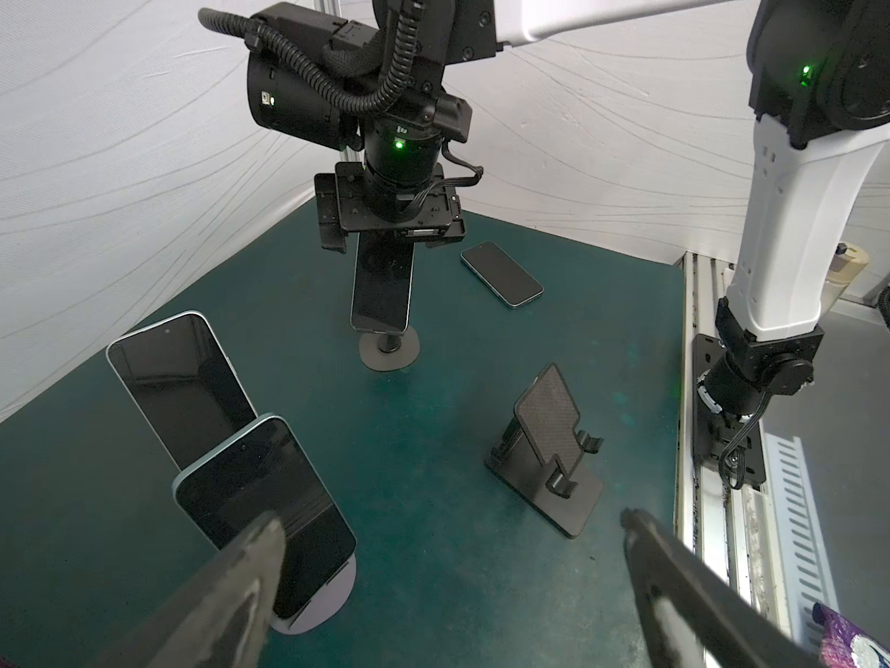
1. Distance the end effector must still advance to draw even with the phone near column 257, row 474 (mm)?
113 mm or so.
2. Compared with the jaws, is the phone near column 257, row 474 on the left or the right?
Should be left.
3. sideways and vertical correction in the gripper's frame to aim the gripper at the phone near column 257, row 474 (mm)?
Go 128 mm to the left and 105 mm down.
